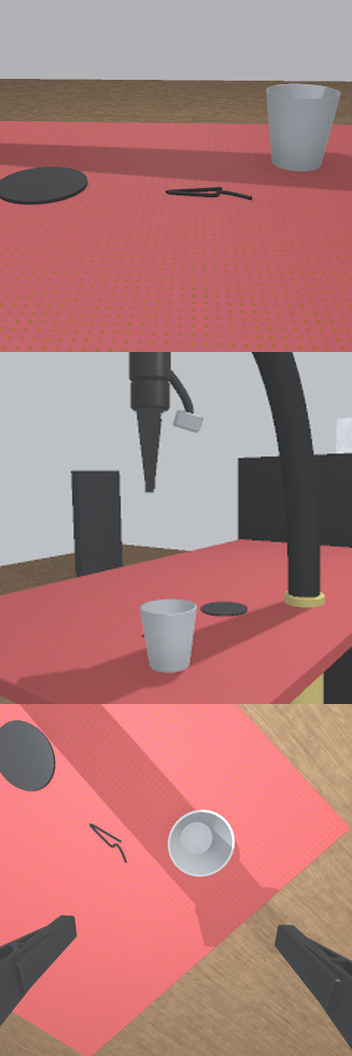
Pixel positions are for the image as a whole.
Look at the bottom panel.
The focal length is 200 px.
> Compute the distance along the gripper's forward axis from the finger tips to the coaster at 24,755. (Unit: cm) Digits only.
27
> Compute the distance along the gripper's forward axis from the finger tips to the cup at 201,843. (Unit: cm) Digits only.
27
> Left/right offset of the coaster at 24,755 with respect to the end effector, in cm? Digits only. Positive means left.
+25
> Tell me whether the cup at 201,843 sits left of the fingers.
no
